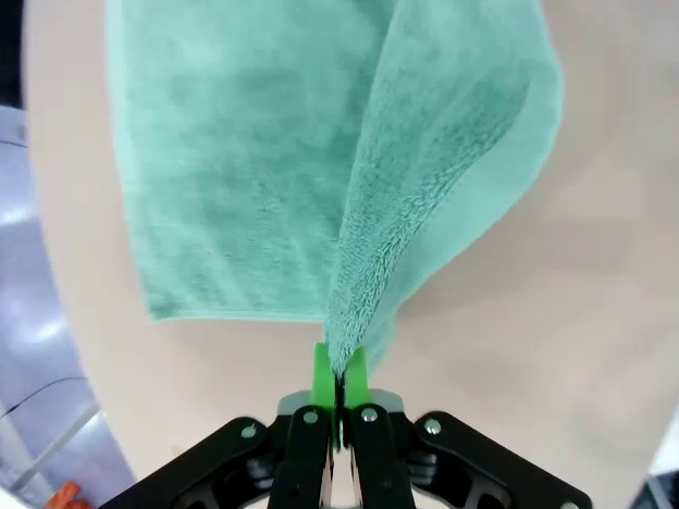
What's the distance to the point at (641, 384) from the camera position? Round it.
Roughly 24 centimetres.

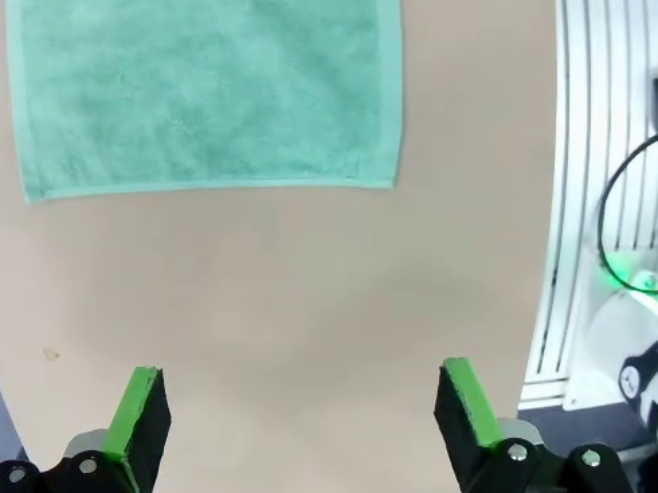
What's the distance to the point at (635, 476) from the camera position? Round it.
Roughly 143 centimetres.

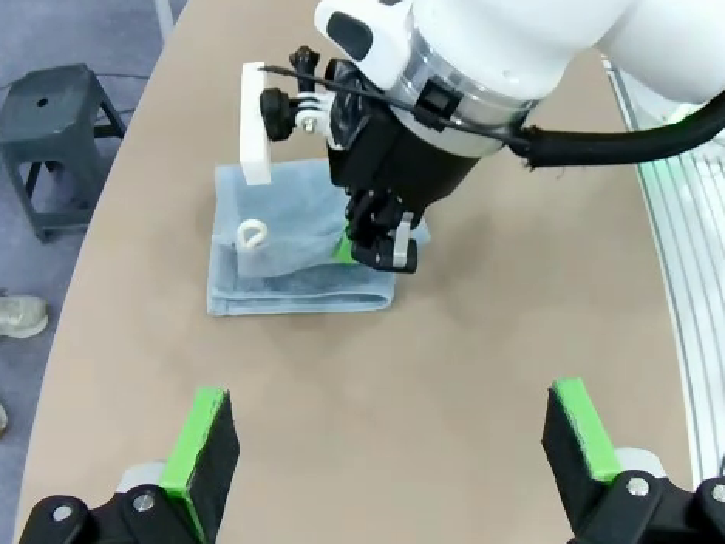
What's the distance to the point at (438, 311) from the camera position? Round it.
Roughly 51 centimetres.

